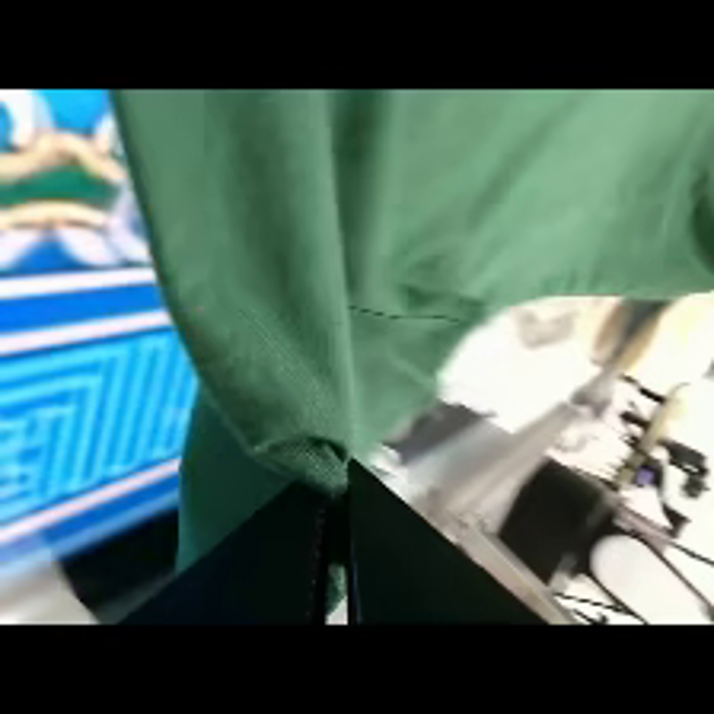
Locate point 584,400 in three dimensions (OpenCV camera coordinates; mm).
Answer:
(294, 36, 892)

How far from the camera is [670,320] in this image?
0.885 metres

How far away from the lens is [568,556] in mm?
704

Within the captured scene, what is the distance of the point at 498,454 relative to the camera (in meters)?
0.670

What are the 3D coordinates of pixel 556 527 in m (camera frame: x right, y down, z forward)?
(0.205, 0.145, 0.702)

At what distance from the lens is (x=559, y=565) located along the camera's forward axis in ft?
2.302

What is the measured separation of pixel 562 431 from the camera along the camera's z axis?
812 mm

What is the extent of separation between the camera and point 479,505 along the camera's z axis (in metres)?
0.639

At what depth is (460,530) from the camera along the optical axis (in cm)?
61.1

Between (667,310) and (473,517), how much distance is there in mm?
416

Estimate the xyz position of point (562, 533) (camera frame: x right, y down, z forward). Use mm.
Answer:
(210, 150, 699)

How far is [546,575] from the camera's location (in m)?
0.705

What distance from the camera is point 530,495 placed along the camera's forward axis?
0.715m

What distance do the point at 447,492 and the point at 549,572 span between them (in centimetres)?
17.6
